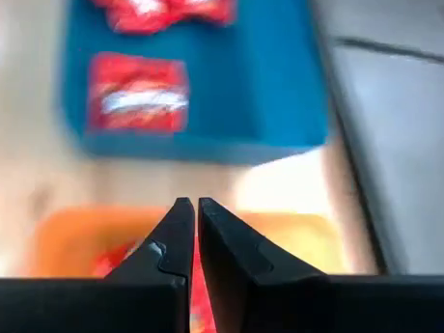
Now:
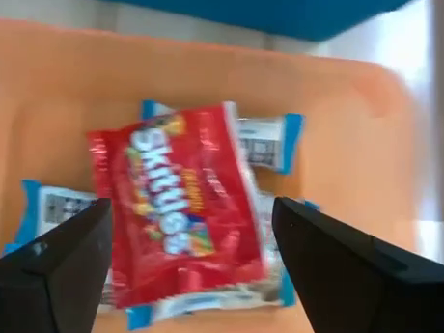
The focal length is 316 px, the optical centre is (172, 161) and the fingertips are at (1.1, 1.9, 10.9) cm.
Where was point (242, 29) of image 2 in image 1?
[202, 166]
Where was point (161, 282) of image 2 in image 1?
out of view
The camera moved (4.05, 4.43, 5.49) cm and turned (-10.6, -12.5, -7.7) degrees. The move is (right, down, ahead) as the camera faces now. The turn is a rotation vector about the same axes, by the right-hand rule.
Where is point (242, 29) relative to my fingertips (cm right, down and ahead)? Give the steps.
Same point in image 1: (202, 166)
Lens distortion: small
With the camera's turn undone = (202, 166) rotated by (10.6, 12.5, 7.7) degrees = (278, 115)
Disparity in y = 115 - 29 = 86 px
Pixels from centre = 115 - 161 = -46 px
Depth = (focal length * move down - pixels from centre * move ahead) / disparity = (316 * 4.43 - (-46) * 5.49) / 86 = (1399.88 - (-252.54)) / 86 = 1652.42 / 86 = 19.2 cm
Right of the camera = (x - centre x) * depth / focal length = (242 - 172) * 19.2 / 316 = 4.3 cm
Down from the camera = (y - centre y) * depth / focal length = (29 - 161) * 19.2 / 316 = -8.0 cm
Offset = (right, down, depth) - fingertips = (4.3, -8.0, 19.2) - (1.1, 1.9, 10.9) = (3.2, -9.9, 8.3) cm
Between the fingers? no
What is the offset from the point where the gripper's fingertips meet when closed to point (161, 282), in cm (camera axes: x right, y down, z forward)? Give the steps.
Same point in image 1: out of view, so can't triangulate
Depth: about 13.1 cm
Right of the camera = (x - centre x) * depth / focal length = (161 - 172) * 13.1 / 316 = -0.5 cm
Down from the camera = (y - centre y) * depth / focal length = (282 - 161) * 13.1 / 316 = 5.0 cm
Offset = (right, down, depth) - fingertips = (-0.5, 5.0, 13.1) - (1.1, 1.9, 10.9) = (-1.6, 3.1, 2.2) cm
Between the fingers? no
